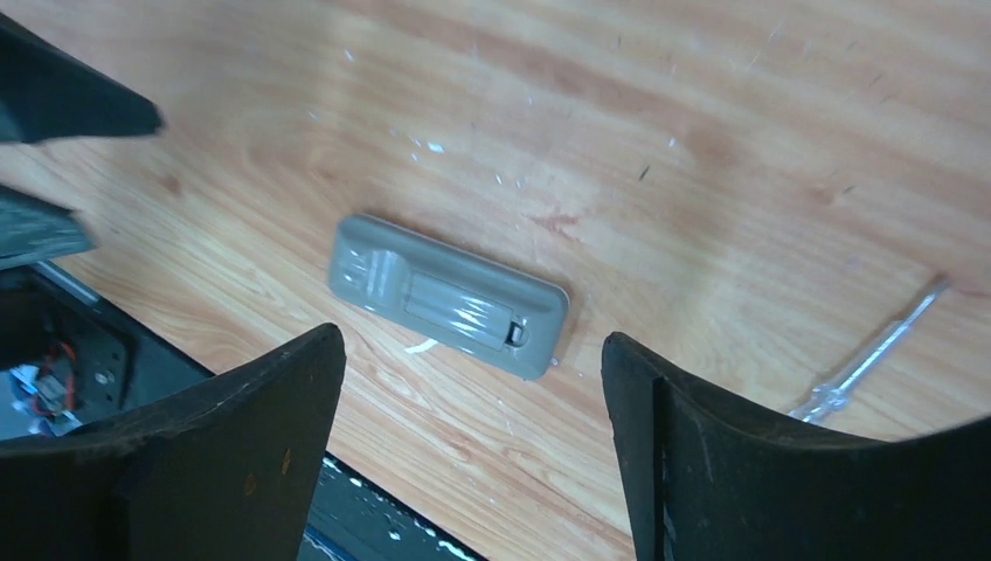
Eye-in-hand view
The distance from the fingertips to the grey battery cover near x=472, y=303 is 9.6 cm.
